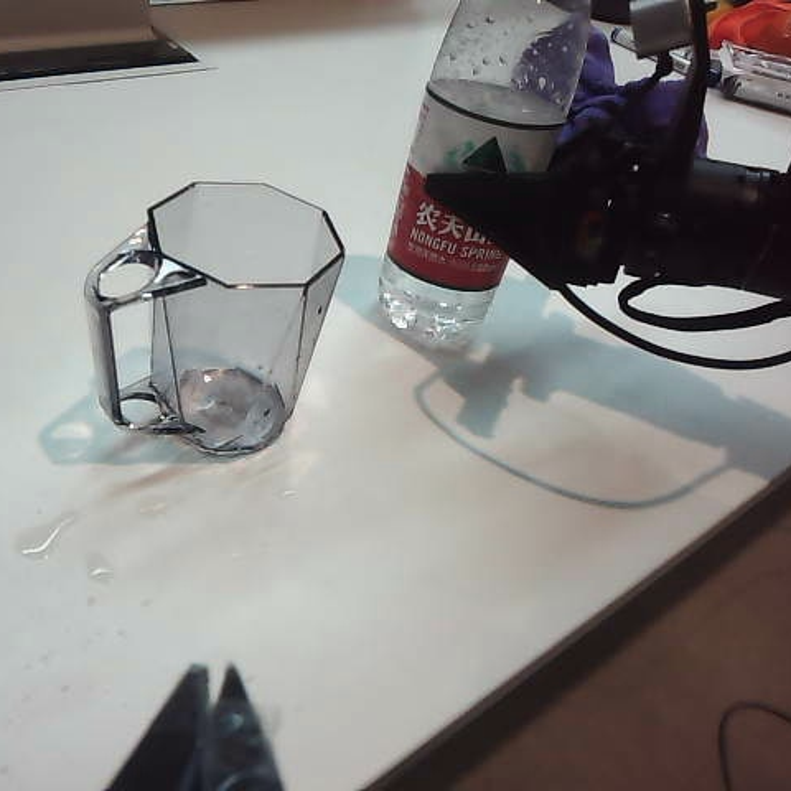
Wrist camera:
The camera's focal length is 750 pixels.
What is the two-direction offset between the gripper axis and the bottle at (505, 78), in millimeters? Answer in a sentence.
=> Aligning the claw with the bottle at (505, 78) in the tool frame takes 104 millimeters to the right and 42 millimeters up.
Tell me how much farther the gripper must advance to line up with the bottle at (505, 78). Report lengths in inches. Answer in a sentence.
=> The axial distance from the jaws to the bottle at (505, 78) is 11.7 inches.
